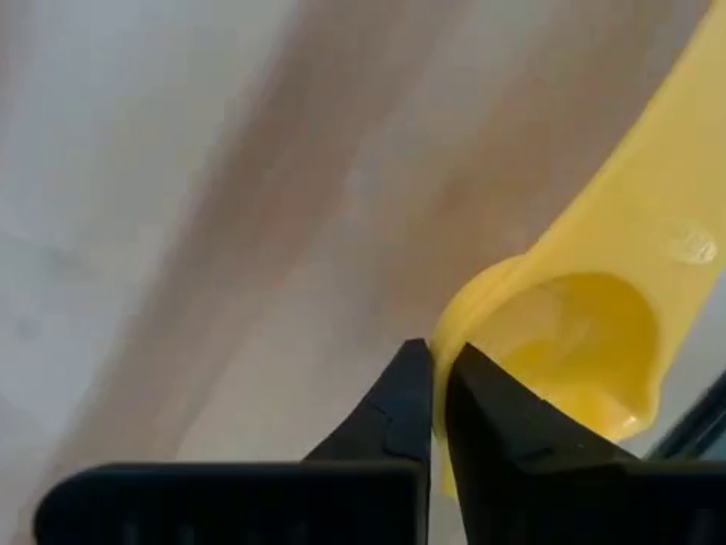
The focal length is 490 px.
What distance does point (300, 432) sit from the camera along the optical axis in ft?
0.48

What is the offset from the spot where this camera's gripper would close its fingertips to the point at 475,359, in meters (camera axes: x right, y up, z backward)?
(0.005, 0.004, 0.020)

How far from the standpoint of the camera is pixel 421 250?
129 millimetres

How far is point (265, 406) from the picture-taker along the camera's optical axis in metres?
0.14

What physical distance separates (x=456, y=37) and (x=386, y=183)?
0.04 m

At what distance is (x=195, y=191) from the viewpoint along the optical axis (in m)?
0.11

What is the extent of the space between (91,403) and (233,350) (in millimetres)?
37

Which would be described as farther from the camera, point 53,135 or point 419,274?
point 419,274

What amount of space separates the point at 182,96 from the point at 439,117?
56mm

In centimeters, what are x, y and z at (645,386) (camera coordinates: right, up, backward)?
(7.0, -2.8, -11.7)

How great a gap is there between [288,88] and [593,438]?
0.09 m

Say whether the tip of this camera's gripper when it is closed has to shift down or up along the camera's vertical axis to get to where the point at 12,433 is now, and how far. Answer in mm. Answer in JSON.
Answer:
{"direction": "down", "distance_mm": 19}

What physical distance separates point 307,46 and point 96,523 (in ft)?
0.30

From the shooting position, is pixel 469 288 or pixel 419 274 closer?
pixel 469 288

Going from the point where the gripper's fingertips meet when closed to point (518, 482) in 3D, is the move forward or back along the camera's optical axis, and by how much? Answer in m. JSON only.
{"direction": "back", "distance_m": 0.055}

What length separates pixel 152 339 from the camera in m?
0.12

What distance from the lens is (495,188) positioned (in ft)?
0.42

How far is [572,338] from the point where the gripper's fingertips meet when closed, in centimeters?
3.5

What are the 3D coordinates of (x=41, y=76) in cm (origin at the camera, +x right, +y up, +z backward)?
(-5.9, 3.6, -9.3)

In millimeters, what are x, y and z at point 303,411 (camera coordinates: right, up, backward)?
(-17, -40, -142)

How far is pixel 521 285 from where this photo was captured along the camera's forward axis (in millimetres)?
102

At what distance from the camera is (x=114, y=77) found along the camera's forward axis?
9.6 cm

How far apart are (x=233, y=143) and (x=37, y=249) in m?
0.05

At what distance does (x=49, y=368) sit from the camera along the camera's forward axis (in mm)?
117

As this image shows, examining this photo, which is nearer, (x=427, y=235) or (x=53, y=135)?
(x=53, y=135)
